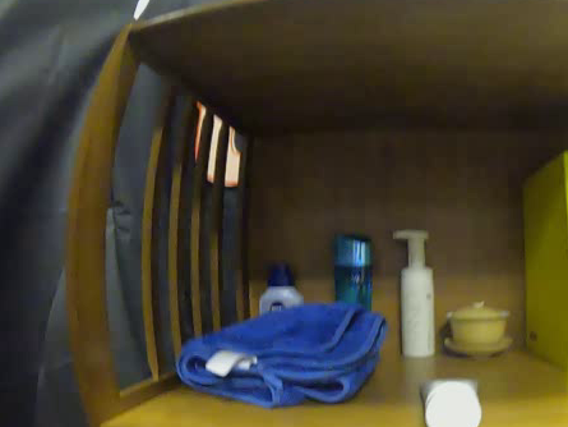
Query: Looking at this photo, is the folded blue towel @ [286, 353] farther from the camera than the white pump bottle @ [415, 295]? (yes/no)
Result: No.
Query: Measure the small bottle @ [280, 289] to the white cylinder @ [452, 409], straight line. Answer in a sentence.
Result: The small bottle @ [280, 289] and the white cylinder @ [452, 409] are 38.7 cm apart.
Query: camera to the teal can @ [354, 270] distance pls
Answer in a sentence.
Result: The range from the camera to the teal can @ [354, 270] is 55.4 cm.
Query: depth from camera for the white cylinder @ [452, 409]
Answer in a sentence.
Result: In this image, the depth of the white cylinder @ [452, 409] is roughly 22.4 cm.
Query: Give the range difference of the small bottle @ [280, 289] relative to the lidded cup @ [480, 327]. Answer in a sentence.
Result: The depth gap between the lidded cup @ [480, 327] and the farther small bottle @ [280, 289] is 14.1 cm.
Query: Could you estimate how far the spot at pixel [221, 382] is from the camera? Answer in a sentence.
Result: Judging by eye, the spot at pixel [221, 382] is 36.5 cm from the camera.
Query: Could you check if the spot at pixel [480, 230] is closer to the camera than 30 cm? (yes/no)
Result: No.
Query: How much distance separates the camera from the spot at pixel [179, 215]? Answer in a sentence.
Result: The distance between the lens and the spot at pixel [179, 215] is 49.8 cm.
